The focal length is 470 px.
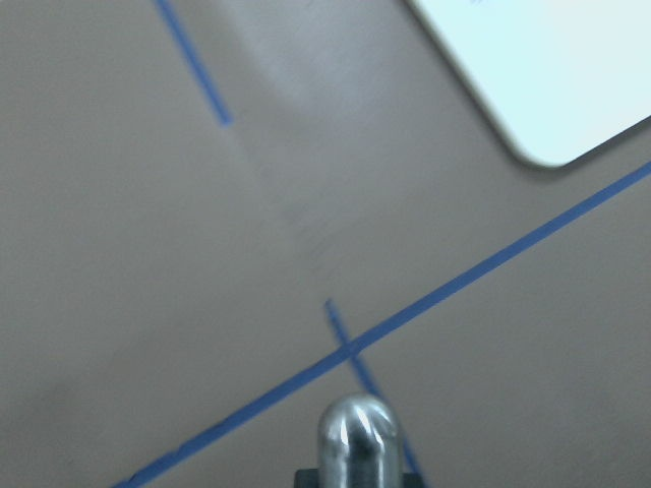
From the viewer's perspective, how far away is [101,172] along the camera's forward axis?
0.362 metres

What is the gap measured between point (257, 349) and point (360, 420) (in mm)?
193

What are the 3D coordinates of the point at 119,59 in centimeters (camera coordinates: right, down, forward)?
(-17.1, -15.6, 39.2)

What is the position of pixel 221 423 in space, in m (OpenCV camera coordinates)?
(-0.071, 0.120, 0.320)

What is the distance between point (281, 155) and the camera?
38.4 centimetres

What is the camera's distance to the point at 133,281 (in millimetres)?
342

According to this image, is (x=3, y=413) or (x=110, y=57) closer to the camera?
(x=3, y=413)

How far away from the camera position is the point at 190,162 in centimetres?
37.3

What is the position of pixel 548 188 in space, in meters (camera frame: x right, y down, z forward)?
(0.192, -0.050, 0.408)

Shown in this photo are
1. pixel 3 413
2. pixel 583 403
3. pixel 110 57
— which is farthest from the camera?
pixel 110 57

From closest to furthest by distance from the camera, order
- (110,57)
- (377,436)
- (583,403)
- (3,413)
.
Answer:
(377,436)
(3,413)
(583,403)
(110,57)

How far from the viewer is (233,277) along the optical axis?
351 millimetres

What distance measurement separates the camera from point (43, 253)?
34.0cm

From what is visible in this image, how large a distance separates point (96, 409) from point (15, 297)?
9.8cm

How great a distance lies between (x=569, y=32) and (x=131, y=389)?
0.503 metres

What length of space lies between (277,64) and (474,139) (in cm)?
18.3

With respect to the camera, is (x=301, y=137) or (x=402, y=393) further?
(x=301, y=137)

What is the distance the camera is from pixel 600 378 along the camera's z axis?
36.3cm

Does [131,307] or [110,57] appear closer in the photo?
[131,307]

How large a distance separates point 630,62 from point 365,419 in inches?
18.93

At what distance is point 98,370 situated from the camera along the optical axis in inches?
12.66

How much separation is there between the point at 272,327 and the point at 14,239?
7.73 inches

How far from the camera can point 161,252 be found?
350 millimetres
